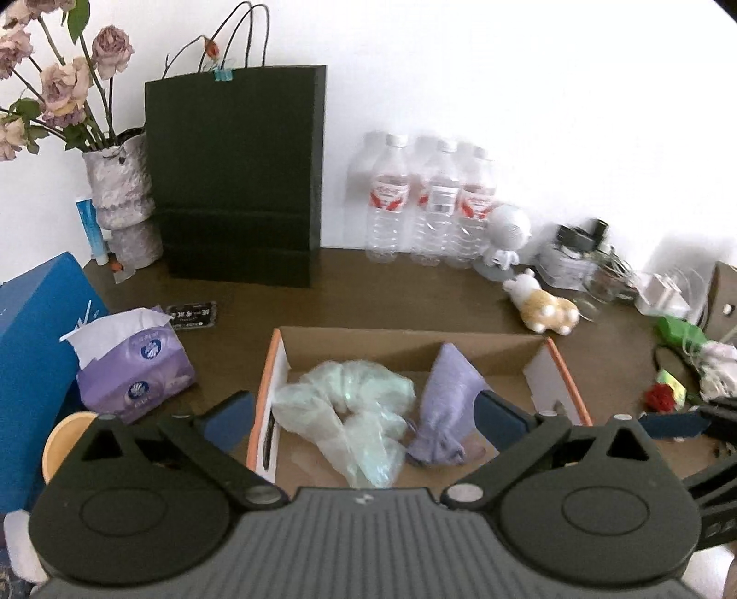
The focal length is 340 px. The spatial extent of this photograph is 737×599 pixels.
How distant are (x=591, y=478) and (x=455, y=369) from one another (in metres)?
0.317

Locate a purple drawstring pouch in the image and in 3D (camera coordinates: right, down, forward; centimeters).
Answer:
(445,406), at (8.1, 9.8, 33.8)

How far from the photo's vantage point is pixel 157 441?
0.077 meters

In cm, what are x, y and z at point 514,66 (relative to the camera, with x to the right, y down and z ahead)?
(23.9, -39.3, 41.5)

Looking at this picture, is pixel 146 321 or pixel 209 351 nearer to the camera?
pixel 146 321

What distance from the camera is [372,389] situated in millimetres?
353

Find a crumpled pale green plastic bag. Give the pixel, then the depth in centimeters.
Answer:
(350,406), 33.9 centimeters

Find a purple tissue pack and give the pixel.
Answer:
[138, 364]

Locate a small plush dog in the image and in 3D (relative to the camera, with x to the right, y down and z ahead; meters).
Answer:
[544,304], at (0.272, -0.008, 0.478)

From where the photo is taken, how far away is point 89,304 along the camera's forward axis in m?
0.327

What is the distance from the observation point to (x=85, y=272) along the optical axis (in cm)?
52.4

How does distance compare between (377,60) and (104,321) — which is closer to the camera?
(104,321)

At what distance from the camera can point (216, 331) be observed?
45.0cm

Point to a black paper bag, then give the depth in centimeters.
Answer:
[235, 175], 42.0 centimeters

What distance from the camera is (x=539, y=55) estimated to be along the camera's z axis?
0.396 m

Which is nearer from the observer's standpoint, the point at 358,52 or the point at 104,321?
the point at 104,321

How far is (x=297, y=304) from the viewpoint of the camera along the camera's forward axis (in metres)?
0.509

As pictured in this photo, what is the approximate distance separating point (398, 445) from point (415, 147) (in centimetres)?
45.0

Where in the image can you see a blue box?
[32,346]

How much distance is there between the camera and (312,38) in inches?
15.54

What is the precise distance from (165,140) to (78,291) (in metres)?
0.239

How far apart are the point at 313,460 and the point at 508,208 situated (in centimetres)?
50.4

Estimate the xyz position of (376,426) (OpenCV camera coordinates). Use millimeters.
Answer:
(9, 111, 316)
